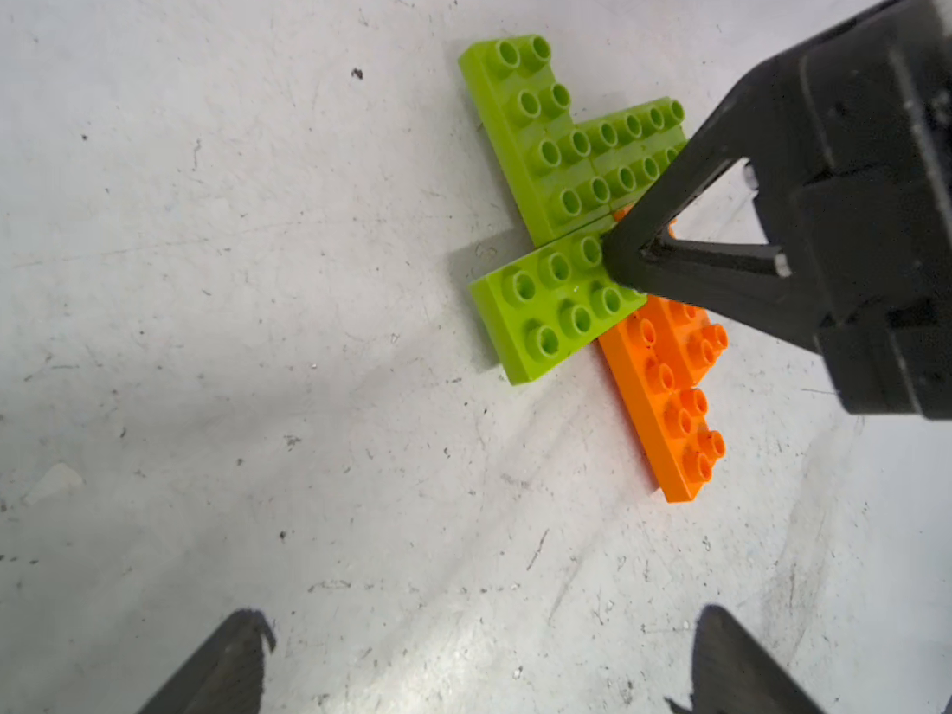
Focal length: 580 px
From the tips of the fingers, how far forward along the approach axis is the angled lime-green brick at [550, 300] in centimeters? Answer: 9.4 cm.
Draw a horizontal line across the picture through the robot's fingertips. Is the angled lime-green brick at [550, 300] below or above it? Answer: Above.
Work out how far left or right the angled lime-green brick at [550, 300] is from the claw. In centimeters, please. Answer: 3.0 cm right.
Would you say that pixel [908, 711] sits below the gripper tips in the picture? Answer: Yes.
